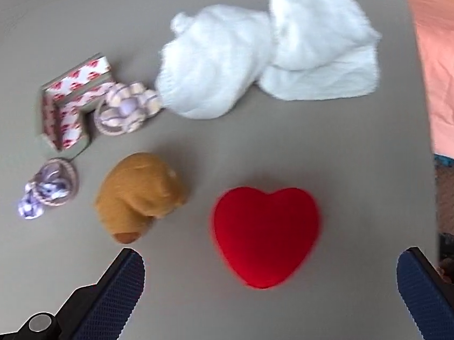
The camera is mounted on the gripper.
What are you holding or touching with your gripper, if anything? I'm not holding anything; there is nothing between my fingers.
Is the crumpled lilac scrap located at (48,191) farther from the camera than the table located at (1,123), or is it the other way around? The table
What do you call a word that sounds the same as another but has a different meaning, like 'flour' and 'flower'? It is called a homophone.
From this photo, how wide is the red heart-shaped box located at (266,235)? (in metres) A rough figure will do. 0.05 m
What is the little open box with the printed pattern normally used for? A little box like that is normally used for holding small items or gifts.
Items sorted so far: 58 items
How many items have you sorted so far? I have sorted 58 items so far.
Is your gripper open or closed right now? My gripper is open, with its fingers spread wide apart.
